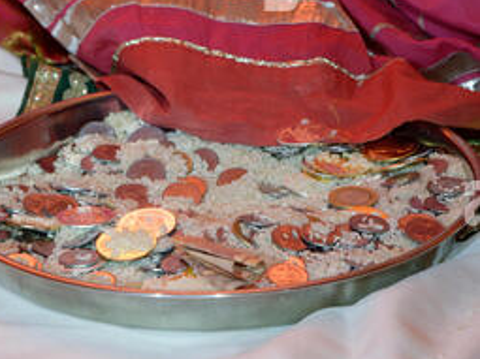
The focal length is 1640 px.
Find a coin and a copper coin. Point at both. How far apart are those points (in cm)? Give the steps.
Coin: at (336, 166), depth ≈ 84.7 cm
Copper coin: at (149, 220), depth ≈ 80.2 cm
Difference in the image plane ≈ 9.7 cm
Depth difference = 84.7 − 80.2 = 4.5 cm
Total distance = √(difference in the image plane² + depth difference²) = √(9.7² + 4.5²) = 10.7 cm
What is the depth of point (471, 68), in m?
0.934
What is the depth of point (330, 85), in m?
0.899
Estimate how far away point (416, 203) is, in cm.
81.2
